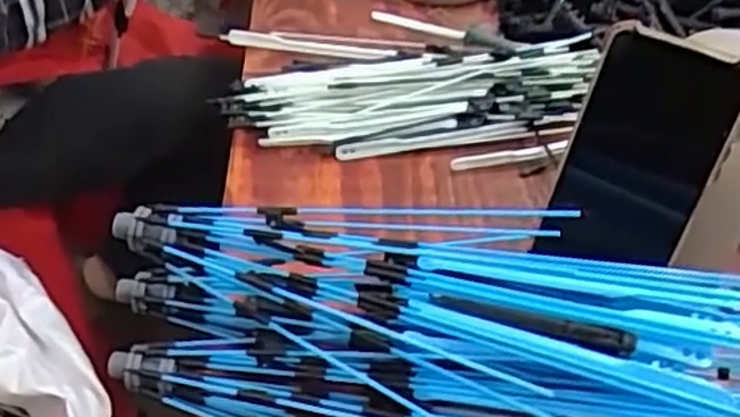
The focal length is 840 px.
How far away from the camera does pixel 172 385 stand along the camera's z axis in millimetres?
423

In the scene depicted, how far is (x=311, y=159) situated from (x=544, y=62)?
0.615ft

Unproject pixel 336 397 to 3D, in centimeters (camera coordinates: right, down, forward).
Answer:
(-1.7, 9.4, 42.0)

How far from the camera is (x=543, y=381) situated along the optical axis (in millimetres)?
407

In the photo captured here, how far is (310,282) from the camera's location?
16.15 inches

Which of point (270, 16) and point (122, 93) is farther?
point (122, 93)

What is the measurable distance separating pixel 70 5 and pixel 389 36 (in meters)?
0.289

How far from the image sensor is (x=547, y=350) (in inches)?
15.82

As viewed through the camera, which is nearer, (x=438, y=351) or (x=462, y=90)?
(x=438, y=351)

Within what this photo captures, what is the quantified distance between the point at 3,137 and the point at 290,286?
578 millimetres

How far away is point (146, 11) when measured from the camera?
104.4 centimetres

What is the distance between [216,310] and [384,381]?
4.00 inches

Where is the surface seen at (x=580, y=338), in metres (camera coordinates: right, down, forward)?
(0.096, 0.060, 0.399)

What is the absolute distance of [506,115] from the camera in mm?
623

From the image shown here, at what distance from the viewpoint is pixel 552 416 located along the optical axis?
0.409 metres

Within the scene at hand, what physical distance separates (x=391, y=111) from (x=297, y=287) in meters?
0.231

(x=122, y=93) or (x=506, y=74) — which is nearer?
(x=506, y=74)

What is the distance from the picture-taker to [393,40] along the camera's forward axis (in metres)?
0.726

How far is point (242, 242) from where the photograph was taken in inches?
16.31

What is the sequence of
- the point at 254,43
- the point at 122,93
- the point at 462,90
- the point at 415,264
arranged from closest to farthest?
the point at 415,264 < the point at 462,90 < the point at 254,43 < the point at 122,93

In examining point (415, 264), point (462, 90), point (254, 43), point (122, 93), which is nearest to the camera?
point (415, 264)

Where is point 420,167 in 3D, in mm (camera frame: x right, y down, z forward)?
(35, -30, 614)
